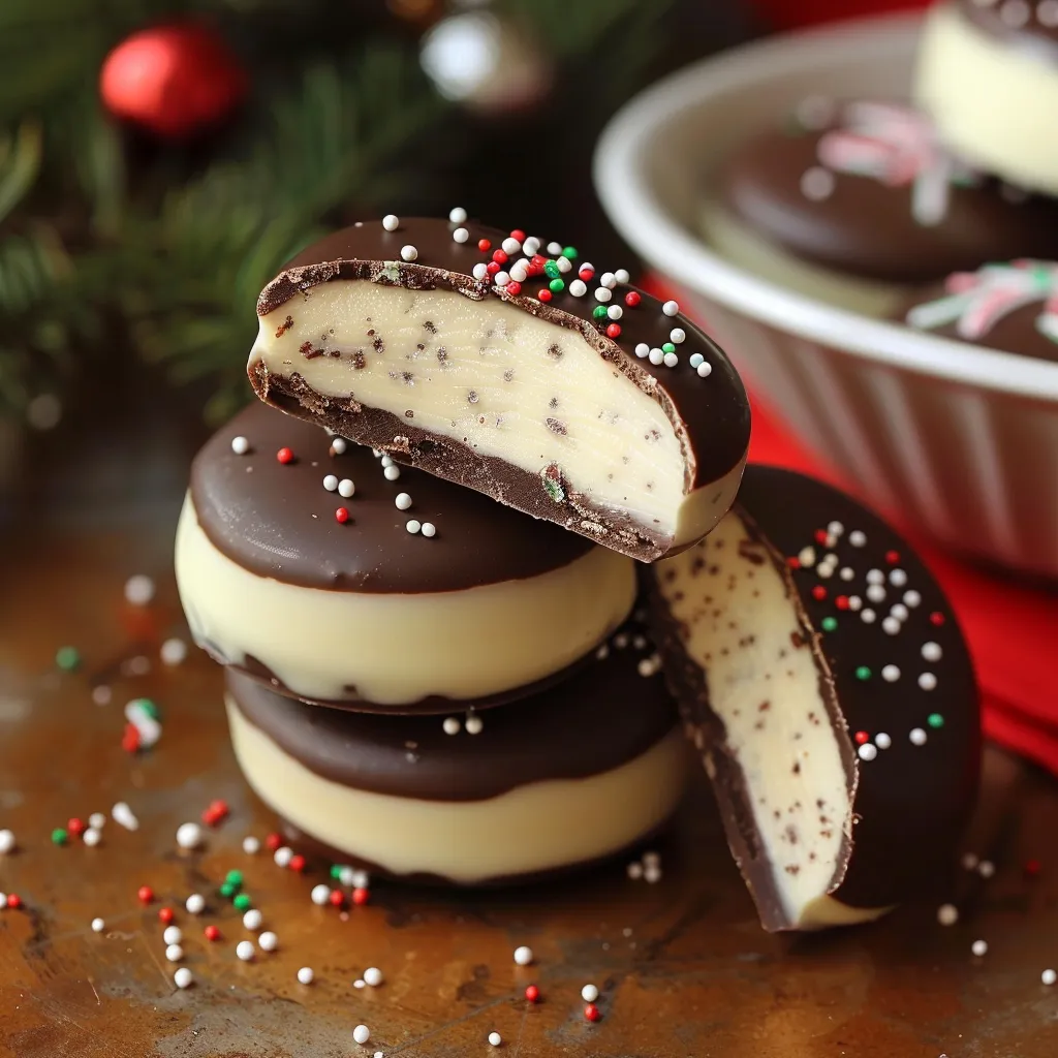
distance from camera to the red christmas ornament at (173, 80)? 389 millimeters
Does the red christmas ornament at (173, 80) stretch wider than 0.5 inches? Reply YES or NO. YES
